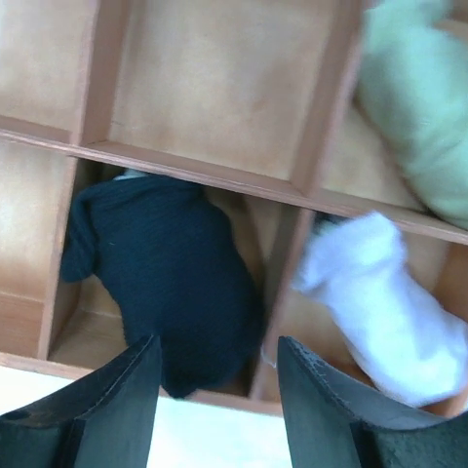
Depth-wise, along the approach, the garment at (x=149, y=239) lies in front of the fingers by 1 inch.
